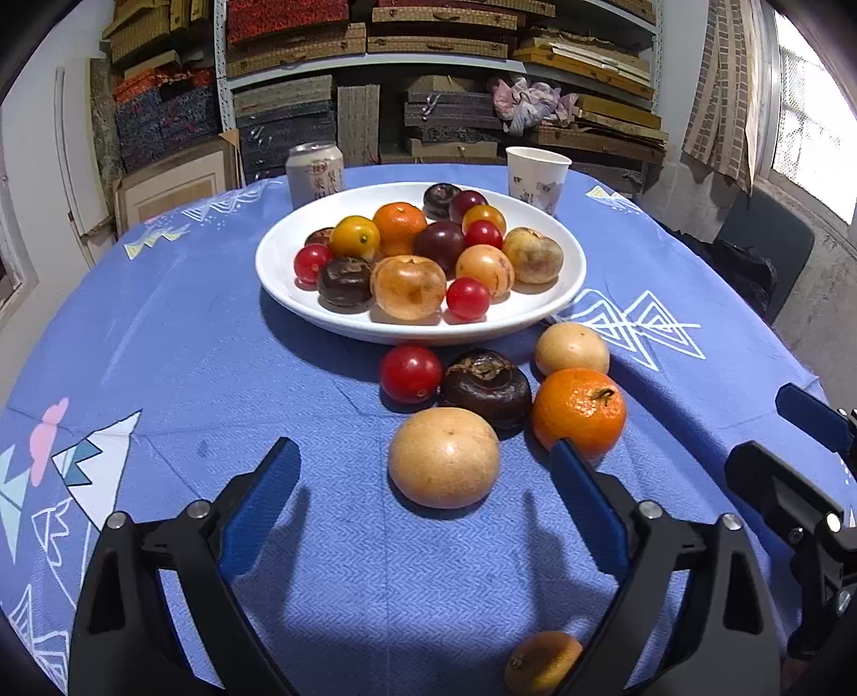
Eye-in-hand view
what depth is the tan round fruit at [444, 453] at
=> 11.6 cm.
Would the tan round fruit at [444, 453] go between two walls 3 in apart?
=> Yes.
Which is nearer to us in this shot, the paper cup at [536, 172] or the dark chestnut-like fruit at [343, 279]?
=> The dark chestnut-like fruit.
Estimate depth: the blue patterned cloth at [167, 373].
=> 17.7 cm.
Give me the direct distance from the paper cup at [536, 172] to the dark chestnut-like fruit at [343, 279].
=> 23.1 cm.
